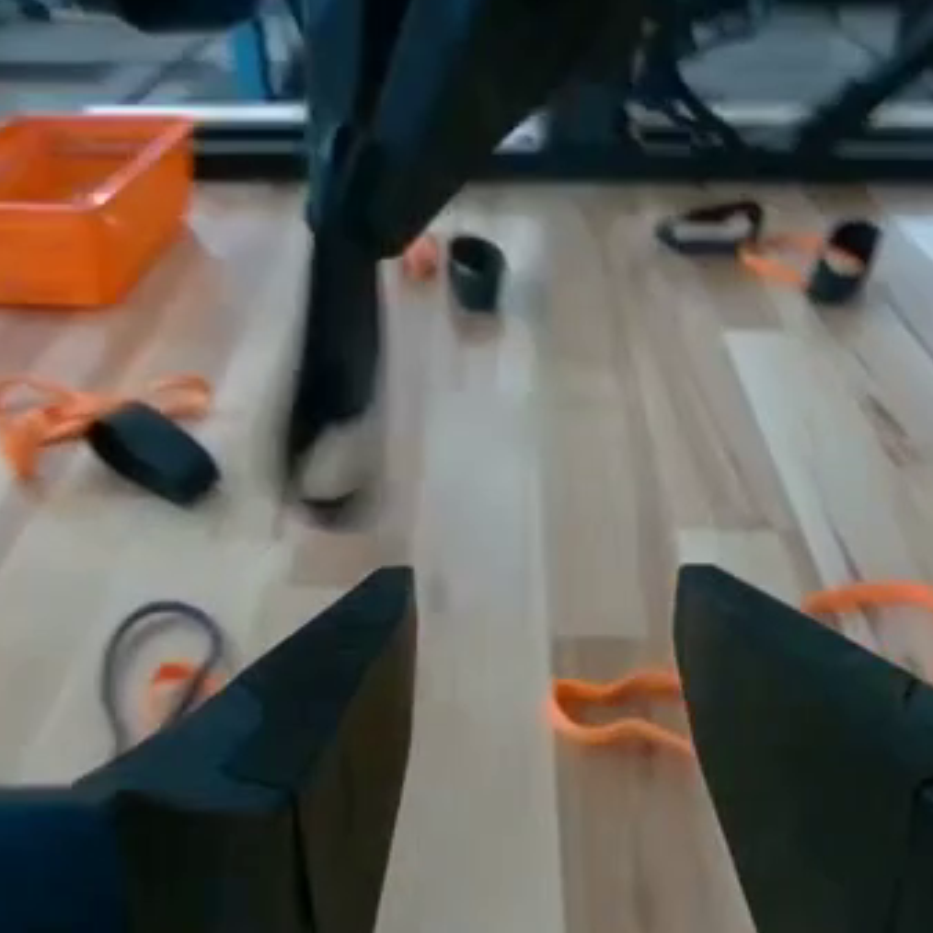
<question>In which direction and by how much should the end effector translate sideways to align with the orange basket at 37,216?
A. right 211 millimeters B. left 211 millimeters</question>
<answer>B</answer>
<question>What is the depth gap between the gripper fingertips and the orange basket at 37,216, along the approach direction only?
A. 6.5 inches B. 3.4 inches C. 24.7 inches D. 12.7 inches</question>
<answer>D</answer>
